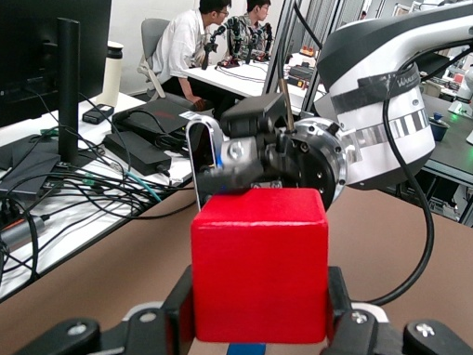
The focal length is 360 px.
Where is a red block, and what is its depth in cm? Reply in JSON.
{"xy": [258, 240], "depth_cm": 12.7}
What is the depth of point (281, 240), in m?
0.13
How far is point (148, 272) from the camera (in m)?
0.62
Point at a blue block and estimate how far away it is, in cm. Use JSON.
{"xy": [246, 353], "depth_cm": 50.8}
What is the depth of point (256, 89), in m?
2.25
